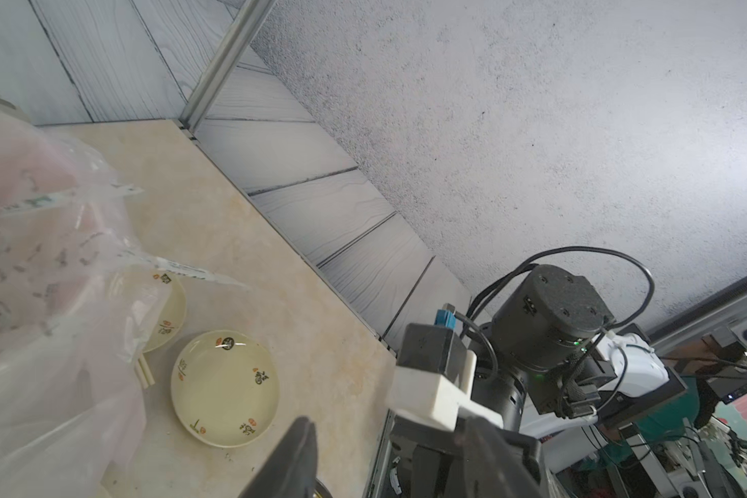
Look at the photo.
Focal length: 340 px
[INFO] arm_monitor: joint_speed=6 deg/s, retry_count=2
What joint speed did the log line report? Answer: 6 deg/s
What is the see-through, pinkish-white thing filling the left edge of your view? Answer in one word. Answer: Bag
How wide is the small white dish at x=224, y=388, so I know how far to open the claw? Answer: roughly 14.4 cm
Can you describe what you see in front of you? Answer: I see a tan, marbled tabletop with pale patterned dishes on it, and a translucent plastic bag covers much of the left side. Beyond the table are white wood-look panels and a speckled grey surface. On the right is a black and white robot arm with cables, and dark blurry gripper fingers show at the bottom edge.
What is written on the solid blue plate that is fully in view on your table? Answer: The plate fully in view isn't blue; it's a pale cream colour with small dark and orange decorations around it.
